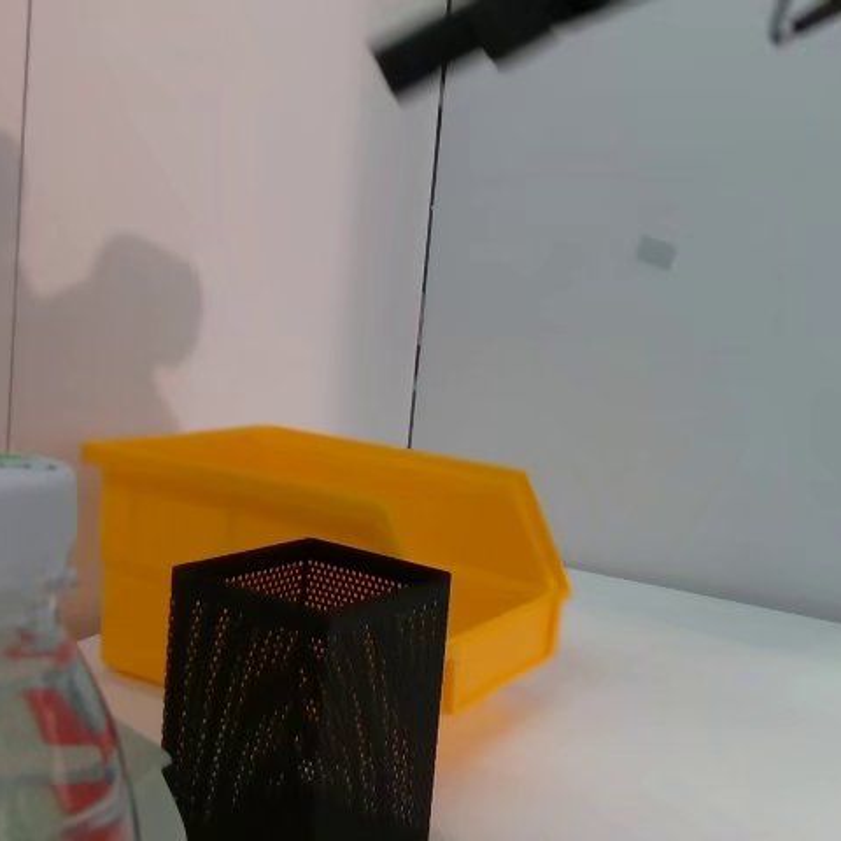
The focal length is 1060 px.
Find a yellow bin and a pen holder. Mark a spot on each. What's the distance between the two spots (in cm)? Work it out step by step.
Yellow bin: at (318, 515), depth ≈ 46.7 cm
Pen holder: at (307, 703), depth ≈ 34.0 cm
Offset in the image plane ≈ 5.3 cm
Depth offset = 46.7 − 34.0 = 12.7 cm
Straight-line distance = √(offset in the image plane² + depth offset²) = √(5.3² + 12.7²) = 13.8 cm
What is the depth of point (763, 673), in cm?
64.9
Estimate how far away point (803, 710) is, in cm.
59.8
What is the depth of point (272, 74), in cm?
70.1
